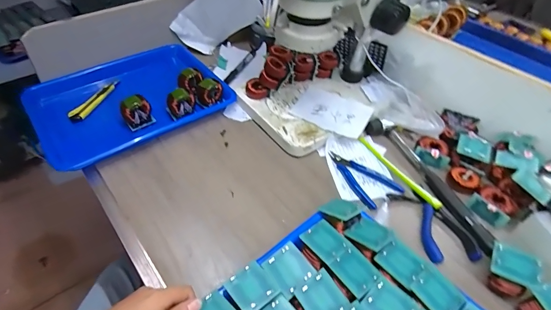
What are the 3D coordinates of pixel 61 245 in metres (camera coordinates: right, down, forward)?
(-0.832, 0.351, 1.206)

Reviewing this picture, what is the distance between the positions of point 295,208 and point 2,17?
153.4 centimetres

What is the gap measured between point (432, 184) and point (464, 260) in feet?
0.399

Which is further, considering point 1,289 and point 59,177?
point 59,177

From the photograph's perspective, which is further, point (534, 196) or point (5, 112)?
point (5, 112)

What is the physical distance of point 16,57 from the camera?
109.5 centimetres

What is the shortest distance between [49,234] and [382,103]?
4.242ft

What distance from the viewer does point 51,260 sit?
118.9cm

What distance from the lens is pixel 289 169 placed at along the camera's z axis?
55.6 cm

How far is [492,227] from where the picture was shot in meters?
0.501

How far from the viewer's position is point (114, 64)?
657 mm

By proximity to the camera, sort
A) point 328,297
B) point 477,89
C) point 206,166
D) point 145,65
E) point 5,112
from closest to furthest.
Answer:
point 328,297 < point 206,166 < point 477,89 < point 145,65 < point 5,112

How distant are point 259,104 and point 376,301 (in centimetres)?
38.2

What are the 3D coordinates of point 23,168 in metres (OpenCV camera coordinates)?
(-1.128, 0.060, 1.366)

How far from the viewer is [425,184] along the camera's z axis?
552 mm

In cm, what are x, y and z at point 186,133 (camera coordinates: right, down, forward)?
(-16.2, -3.9, 57.7)

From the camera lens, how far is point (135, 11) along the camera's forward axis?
62.6 cm

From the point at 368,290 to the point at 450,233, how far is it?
196 millimetres

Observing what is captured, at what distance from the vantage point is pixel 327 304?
348 millimetres

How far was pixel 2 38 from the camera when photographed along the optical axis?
1087 mm

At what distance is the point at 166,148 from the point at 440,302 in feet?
1.446

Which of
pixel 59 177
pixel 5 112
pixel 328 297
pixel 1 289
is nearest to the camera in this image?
pixel 328 297

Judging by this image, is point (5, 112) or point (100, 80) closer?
point (100, 80)
